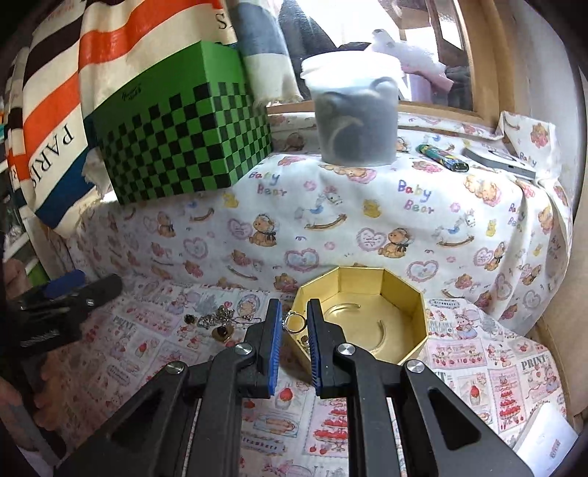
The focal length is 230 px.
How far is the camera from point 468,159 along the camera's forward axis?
173 millimetres

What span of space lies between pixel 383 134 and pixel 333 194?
0.072m

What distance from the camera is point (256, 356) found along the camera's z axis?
3.11 inches

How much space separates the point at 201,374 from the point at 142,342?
0.214 metres

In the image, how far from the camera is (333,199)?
0.193 m

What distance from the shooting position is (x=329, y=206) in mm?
198

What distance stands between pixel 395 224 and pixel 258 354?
0.165 meters

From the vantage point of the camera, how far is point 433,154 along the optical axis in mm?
195

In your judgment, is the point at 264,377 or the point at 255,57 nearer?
the point at 264,377

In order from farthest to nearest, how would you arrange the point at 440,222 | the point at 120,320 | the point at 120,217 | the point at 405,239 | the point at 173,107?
the point at 120,217, the point at 120,320, the point at 405,239, the point at 440,222, the point at 173,107

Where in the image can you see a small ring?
(293, 324)

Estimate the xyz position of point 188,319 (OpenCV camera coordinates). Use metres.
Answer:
(-0.128, 0.088, 0.242)

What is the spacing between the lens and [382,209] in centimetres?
18.3

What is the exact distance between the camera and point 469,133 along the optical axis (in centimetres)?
20.6

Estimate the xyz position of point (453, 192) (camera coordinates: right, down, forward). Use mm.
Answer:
(137, -47, 155)

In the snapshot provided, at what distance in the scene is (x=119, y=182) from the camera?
0.653 feet

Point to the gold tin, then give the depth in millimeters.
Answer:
[404, 293], 204 millimeters

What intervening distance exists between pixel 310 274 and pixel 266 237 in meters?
0.063

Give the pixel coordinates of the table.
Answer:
(488,367)
